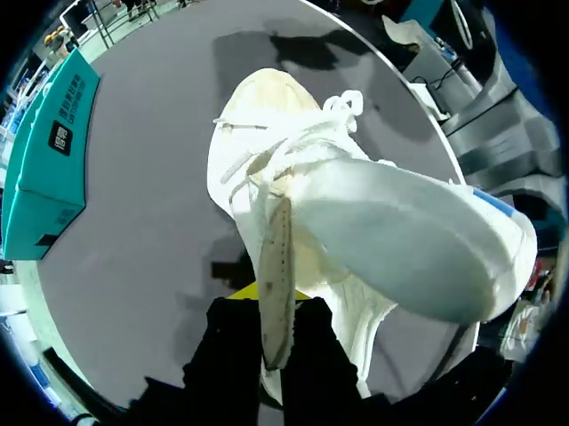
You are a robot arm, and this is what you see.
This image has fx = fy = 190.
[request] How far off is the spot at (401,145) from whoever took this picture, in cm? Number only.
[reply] 22.0
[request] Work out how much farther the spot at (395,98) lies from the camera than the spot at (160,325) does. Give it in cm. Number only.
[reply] 7.0
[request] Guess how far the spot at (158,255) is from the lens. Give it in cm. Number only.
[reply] 17.8
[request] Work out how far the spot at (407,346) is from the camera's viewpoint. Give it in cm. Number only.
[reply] 18.0
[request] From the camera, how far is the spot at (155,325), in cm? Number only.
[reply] 16.5
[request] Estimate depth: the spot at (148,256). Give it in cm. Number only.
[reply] 17.7
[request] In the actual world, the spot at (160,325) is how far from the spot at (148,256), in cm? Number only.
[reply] 8.9
